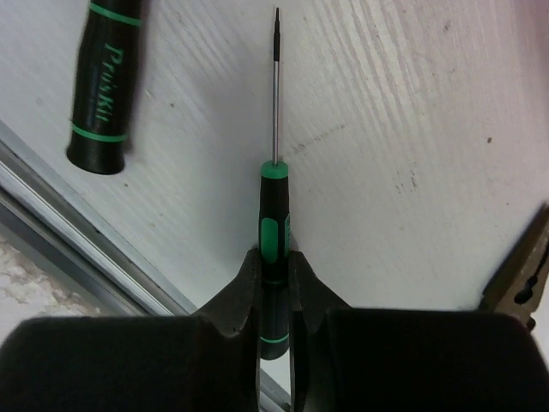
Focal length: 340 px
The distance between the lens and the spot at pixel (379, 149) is 12 centimeters.
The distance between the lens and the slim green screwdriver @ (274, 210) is 13 centimeters.
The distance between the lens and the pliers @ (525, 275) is 15 centimeters.
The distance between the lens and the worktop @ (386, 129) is 12 centimeters.
